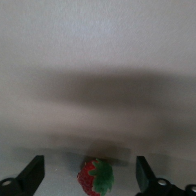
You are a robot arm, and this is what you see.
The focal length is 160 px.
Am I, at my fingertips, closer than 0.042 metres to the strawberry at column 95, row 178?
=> yes
